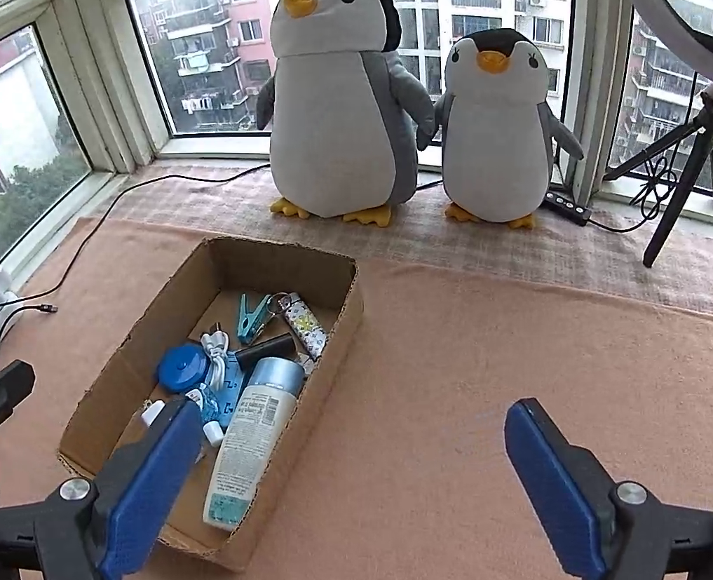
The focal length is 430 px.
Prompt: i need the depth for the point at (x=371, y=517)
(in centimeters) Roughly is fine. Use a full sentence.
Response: The camera is separated from the point at (x=371, y=517) by 24 cm.

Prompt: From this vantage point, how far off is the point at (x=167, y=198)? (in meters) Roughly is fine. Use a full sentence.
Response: From where the picture was taken, the point at (x=167, y=198) is about 0.55 m away.

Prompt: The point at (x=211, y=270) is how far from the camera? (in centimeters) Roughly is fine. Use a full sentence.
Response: Measured from the camera, the point at (x=211, y=270) is 39 cm away.

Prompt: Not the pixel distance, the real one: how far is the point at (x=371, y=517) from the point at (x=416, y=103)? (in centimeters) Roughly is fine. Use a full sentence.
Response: As the crow flies, the point at (x=371, y=517) to the point at (x=416, y=103) is 36 cm.

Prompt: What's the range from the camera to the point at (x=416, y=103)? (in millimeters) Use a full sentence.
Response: The range from the camera to the point at (x=416, y=103) is 386 mm.

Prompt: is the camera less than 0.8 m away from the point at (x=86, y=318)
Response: yes

